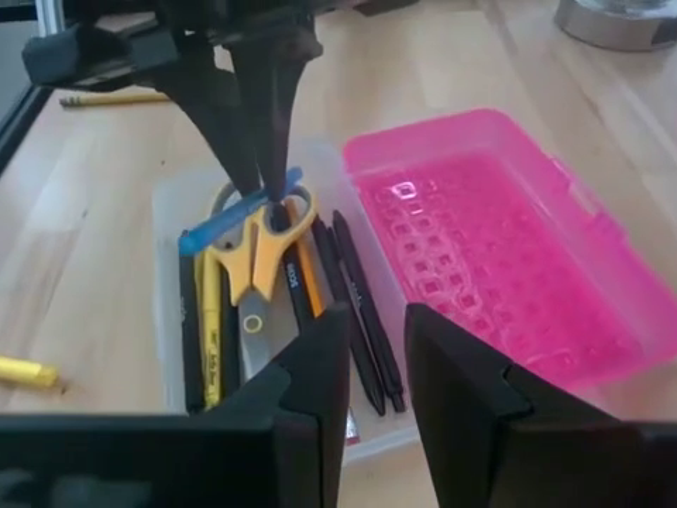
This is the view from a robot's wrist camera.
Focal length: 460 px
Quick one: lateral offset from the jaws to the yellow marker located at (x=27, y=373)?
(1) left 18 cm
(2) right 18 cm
1

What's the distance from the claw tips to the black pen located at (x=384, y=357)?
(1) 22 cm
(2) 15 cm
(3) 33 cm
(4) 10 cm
2

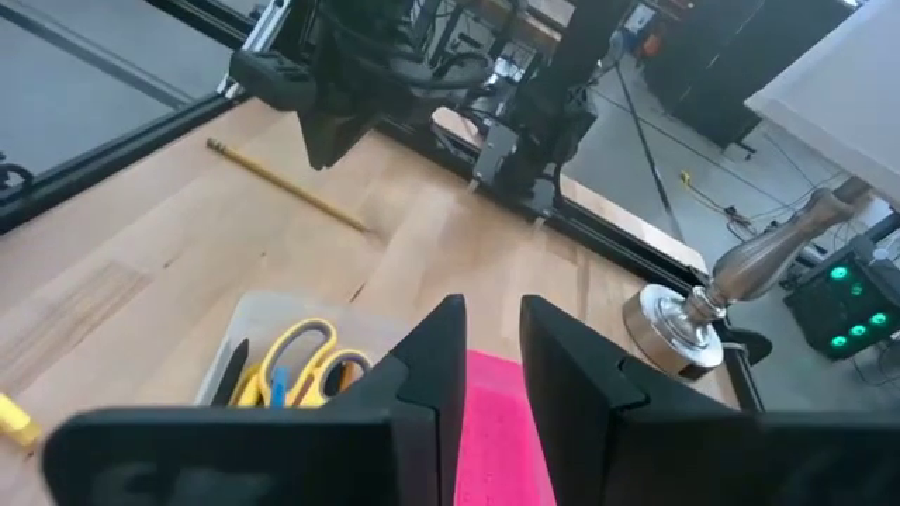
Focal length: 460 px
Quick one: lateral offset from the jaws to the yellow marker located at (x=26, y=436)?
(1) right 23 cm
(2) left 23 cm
2

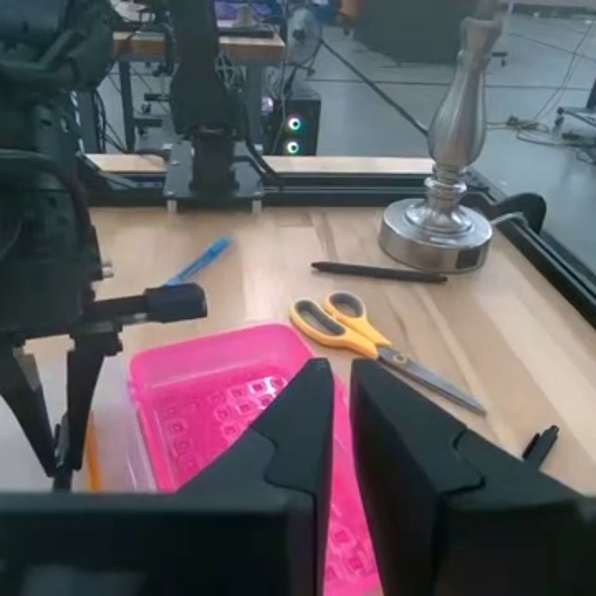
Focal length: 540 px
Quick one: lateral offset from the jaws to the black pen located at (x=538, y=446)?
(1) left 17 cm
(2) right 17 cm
2

